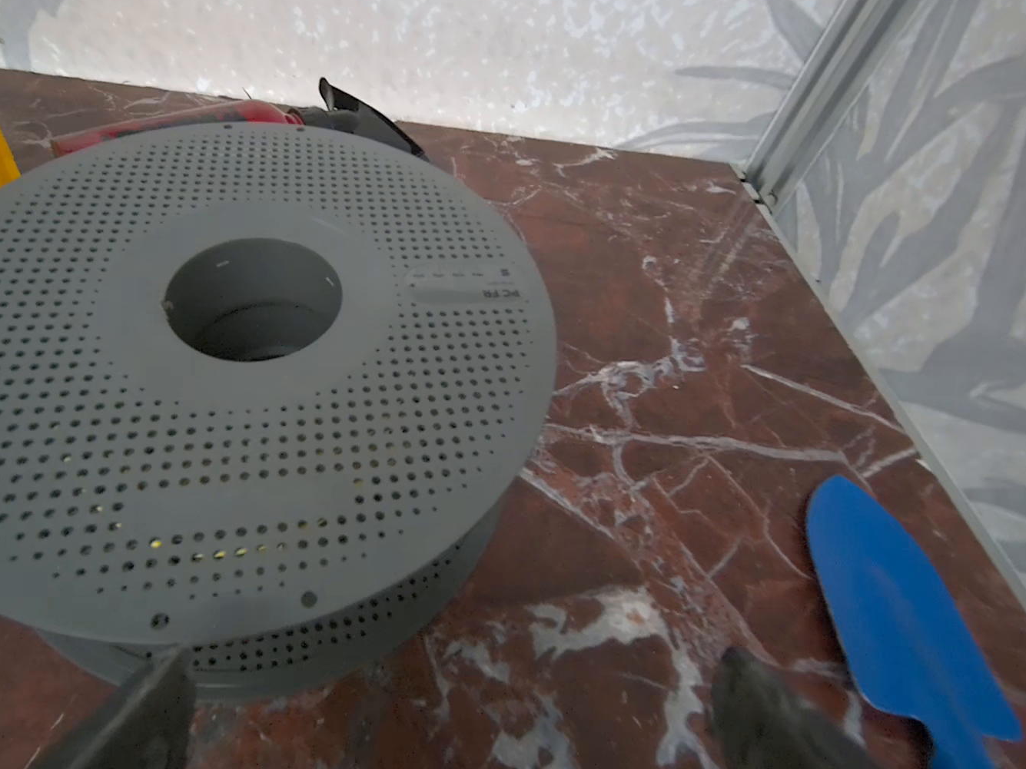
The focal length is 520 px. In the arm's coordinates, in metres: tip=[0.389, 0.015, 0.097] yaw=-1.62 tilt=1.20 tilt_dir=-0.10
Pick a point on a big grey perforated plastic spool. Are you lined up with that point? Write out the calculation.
Big grey perforated plastic spool: at (87, 402)
Going straight down, the gripper lands at: (407, 749)
Gap right in the picture ≈ -0.093 m
Gap up in the picture ≈ 0.063 m
Picture right, in the arm's axes = (cos(yaw), sin(yaw)) = (cos(-1.62), sin(-1.62)) = (-0.049, -0.999)
Picture up, in the arm's axes = (-sin(yaw), cos(yaw)) = (0.999, -0.049)
Move = gap right × picture right + gap up × picture up = -0.093 × (-0.049, -0.999) + 0.063 × (0.999, -0.049) = (0.067, 0.090) m
Target = tip + move = (0.389, 0.015) + (0.067, 0.090) = (0.456, 0.105) m
Distance to move = √(0.067² + 0.090²) = 0.112 m
Lined up (within 0.02 m)? 0.112 ≥ 0.02, so no
